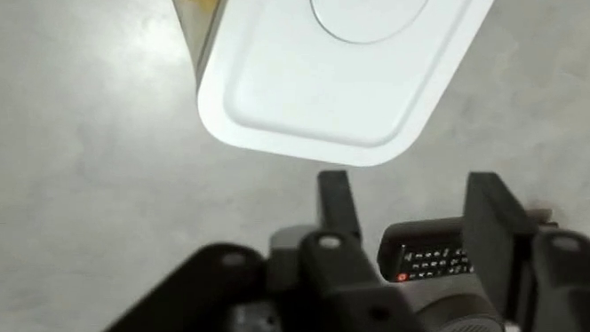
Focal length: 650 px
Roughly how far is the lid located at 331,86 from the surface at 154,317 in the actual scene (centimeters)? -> 17.5 cm
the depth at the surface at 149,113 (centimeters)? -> 43.2 cm
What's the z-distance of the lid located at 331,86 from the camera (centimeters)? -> 26.5 cm
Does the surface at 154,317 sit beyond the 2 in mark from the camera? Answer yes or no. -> yes
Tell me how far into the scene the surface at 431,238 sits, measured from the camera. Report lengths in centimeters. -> 57.5 cm
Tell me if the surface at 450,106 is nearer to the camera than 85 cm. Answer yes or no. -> yes
